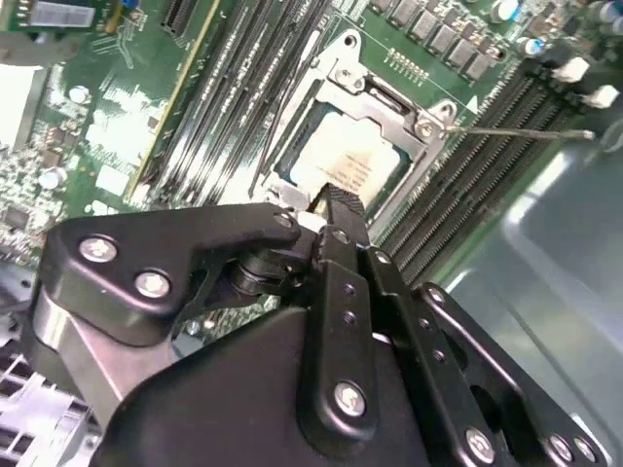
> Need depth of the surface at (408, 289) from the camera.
12.1 centimeters
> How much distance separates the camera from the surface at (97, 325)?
6.9 centimeters
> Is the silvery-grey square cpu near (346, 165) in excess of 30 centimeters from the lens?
nope
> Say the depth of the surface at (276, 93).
17.8 centimeters
